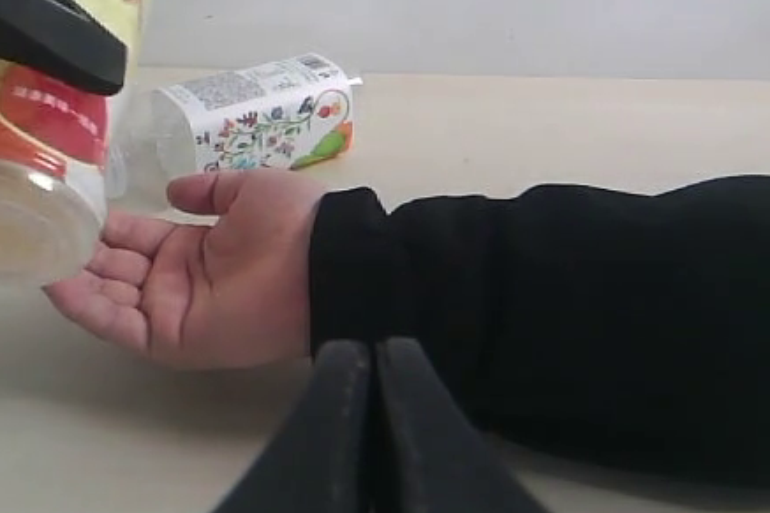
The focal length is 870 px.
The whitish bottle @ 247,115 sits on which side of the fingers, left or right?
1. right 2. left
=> 2.
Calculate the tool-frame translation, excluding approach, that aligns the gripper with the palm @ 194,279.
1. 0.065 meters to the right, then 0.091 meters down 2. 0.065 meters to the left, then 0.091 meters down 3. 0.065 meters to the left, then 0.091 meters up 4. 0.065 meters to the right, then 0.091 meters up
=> 2.
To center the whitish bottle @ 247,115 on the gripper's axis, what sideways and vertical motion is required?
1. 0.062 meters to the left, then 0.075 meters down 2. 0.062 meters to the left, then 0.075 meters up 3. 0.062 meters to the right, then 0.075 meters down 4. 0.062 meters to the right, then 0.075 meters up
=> 1.
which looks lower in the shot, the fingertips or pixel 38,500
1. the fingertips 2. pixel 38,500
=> 2.
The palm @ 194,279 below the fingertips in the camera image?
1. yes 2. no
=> 2.
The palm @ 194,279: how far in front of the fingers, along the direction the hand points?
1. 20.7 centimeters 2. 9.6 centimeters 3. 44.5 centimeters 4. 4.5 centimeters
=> 1.
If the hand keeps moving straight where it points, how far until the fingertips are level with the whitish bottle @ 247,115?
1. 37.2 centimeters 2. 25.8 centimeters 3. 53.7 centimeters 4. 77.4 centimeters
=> 1.
